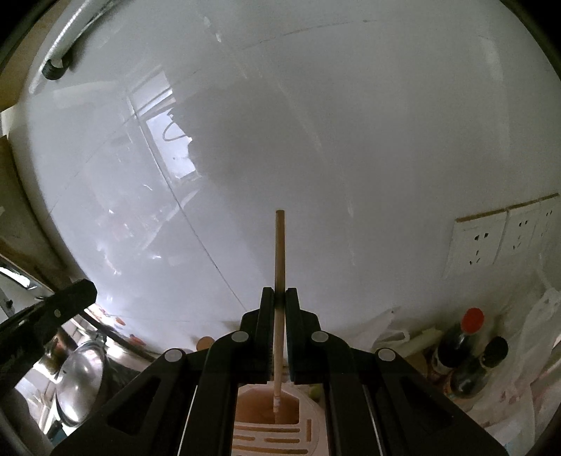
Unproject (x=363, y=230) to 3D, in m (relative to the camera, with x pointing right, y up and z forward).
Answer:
(0.073, 0.007, 0.185)

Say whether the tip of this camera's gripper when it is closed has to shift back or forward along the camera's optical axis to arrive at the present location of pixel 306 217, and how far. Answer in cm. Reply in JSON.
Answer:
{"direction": "forward", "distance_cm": 5.4}

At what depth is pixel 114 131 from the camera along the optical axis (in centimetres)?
14.7

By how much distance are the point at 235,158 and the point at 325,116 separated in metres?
0.075

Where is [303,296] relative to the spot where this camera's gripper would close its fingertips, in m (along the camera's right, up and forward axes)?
(0.023, -0.031, 0.114)

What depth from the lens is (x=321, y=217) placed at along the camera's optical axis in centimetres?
18.2

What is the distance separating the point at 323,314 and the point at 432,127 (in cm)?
23.6

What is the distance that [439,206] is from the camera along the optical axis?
16.0 centimetres

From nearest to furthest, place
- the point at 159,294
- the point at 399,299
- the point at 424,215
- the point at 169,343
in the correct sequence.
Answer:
the point at 424,215 < the point at 399,299 < the point at 159,294 < the point at 169,343

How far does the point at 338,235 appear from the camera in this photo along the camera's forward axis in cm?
19.1

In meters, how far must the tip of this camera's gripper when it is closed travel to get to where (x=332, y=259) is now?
0.093

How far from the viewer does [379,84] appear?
0.113 metres

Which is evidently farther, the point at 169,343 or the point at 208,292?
the point at 169,343

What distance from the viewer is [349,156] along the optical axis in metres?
0.149

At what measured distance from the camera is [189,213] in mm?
194

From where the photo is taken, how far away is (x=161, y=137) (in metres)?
0.152

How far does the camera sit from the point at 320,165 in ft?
0.512

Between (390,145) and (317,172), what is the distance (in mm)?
62

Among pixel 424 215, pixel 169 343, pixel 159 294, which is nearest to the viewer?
pixel 424 215

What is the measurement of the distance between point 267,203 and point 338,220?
6.2cm

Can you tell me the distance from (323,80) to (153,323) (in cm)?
46.6

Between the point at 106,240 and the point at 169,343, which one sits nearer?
the point at 106,240

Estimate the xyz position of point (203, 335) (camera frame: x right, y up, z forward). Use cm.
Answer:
(-13.9, -17.2, 34.1)

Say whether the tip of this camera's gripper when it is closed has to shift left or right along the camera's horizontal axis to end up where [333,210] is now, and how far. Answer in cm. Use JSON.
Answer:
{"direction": "right", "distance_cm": 4.2}

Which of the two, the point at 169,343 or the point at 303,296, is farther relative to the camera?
the point at 169,343

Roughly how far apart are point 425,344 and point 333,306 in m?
0.187

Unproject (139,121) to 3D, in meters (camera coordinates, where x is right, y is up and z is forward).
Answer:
(-0.127, 0.104, 0.142)
